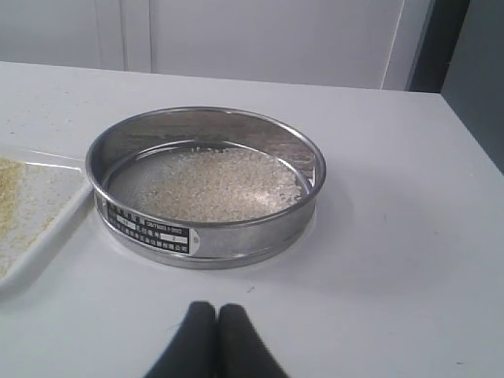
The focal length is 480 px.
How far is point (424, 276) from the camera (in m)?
0.371
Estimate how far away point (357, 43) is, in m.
1.021
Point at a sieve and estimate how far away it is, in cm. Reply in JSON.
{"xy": [131, 157], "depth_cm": 48.0}
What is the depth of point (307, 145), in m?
0.443
